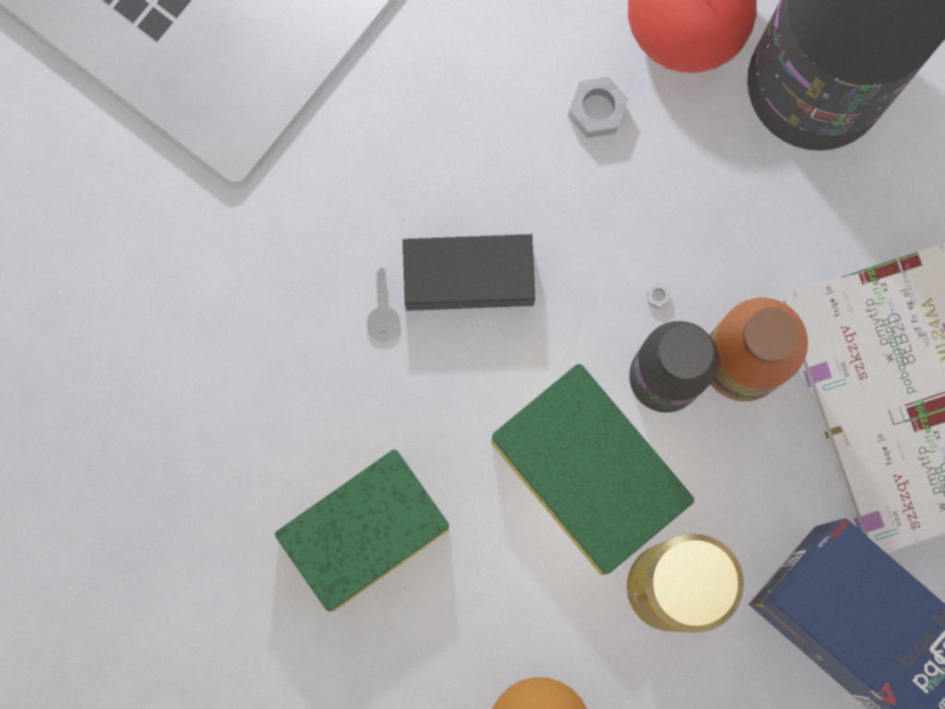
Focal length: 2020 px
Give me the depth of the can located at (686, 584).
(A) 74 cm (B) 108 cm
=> B
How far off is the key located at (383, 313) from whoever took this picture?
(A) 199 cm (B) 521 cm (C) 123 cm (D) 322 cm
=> C
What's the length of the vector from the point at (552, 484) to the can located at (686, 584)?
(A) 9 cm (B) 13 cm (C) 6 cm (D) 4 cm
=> B
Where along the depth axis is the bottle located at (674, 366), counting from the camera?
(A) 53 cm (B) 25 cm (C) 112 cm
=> C
